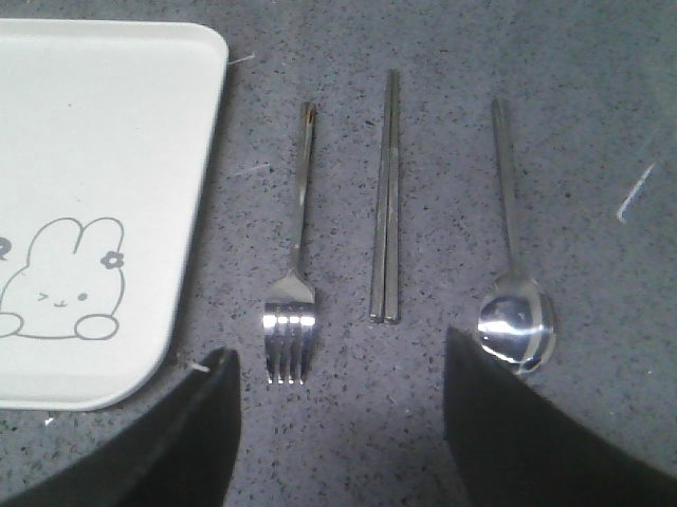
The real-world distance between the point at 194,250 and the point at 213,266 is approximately 1.5 cm.
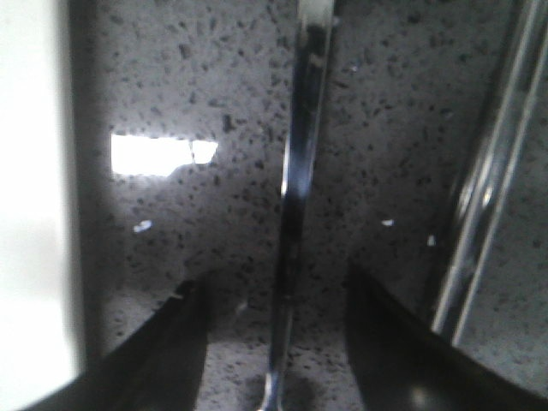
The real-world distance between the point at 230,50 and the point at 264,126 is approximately 2.1 cm.
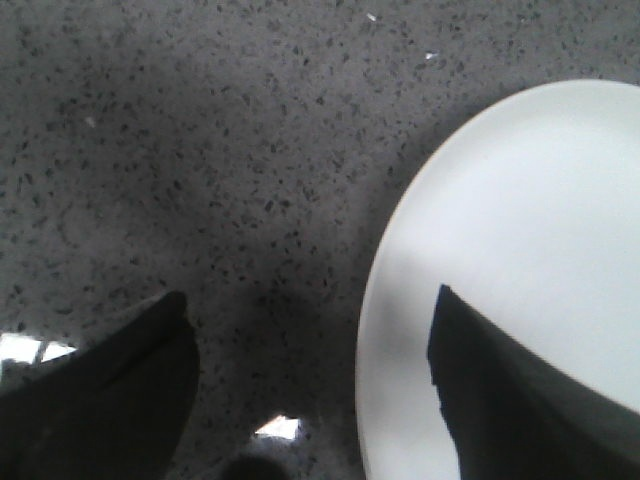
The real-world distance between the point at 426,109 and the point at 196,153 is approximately 8.0 cm.
